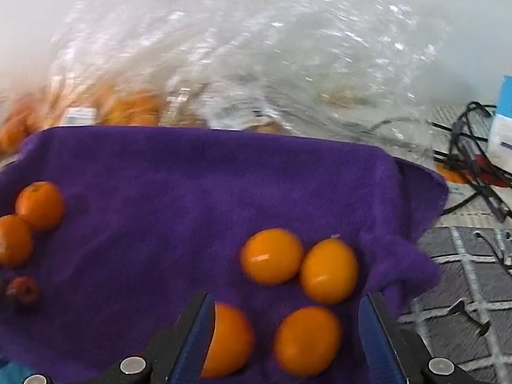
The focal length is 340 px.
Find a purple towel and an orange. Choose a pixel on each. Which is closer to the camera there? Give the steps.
Purple towel: at (163, 208), depth ≈ 24.9 cm
Orange: at (309, 334), depth ≈ 15.8 cm
Compare the depths: 15.8 < 24.9
Answer: orange
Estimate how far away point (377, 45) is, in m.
0.261
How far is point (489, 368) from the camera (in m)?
0.156
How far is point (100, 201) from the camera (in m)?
0.257
